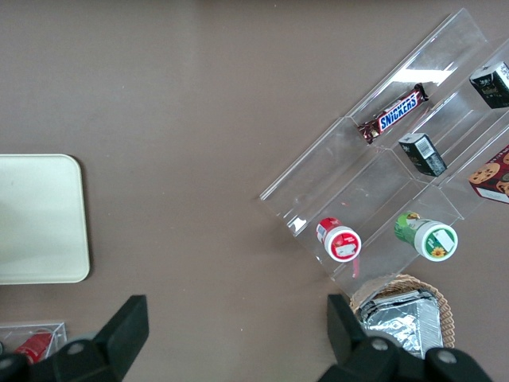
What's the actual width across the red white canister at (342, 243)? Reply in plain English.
A grasp on the red white canister at (342, 243) requires a jaw opening of about 4.7 centimetres.
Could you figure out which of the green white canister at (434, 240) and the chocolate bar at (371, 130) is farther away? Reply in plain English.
Of the green white canister at (434, 240) and the chocolate bar at (371, 130), the more distant from the viewpoint is the chocolate bar.
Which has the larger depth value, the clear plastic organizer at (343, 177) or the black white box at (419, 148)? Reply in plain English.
Ranking the clear plastic organizer at (343, 177) and the black white box at (419, 148) by depth, the farther comes out as the clear plastic organizer.
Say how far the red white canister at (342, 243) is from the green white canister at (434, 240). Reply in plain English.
The red white canister at (342, 243) and the green white canister at (434, 240) are 11.9 centimetres apart.
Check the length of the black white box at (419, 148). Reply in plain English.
Based on the photo, the length of the black white box at (419, 148) is estimated at 7.8 centimetres.
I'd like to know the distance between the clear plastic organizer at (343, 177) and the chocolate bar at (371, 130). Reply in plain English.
The straight-line distance between the clear plastic organizer at (343, 177) and the chocolate bar at (371, 130) is 11.0 centimetres.
